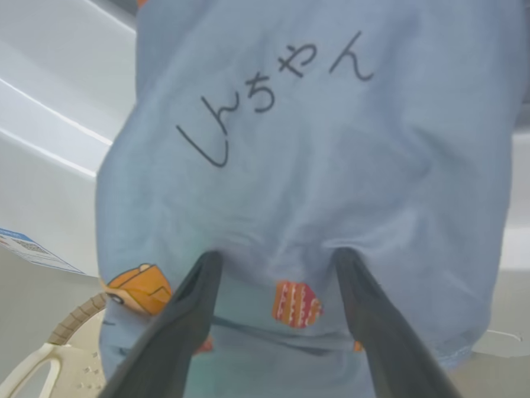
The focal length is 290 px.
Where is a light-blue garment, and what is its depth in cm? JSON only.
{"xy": [354, 159], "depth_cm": 7.5}
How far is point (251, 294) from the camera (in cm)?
9.4
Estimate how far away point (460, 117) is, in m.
0.072
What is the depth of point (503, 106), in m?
0.071
